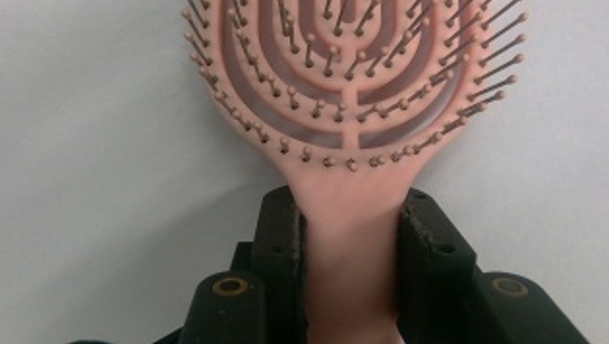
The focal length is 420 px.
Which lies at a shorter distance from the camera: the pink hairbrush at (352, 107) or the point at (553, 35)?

the pink hairbrush at (352, 107)

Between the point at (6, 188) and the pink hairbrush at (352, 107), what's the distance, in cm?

approximately 10.2 cm

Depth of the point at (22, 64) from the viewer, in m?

approximately 0.120 m

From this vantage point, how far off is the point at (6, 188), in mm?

approximately 118 mm

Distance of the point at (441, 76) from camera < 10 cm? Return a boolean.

true

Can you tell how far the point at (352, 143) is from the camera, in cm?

approximately 8.1 cm

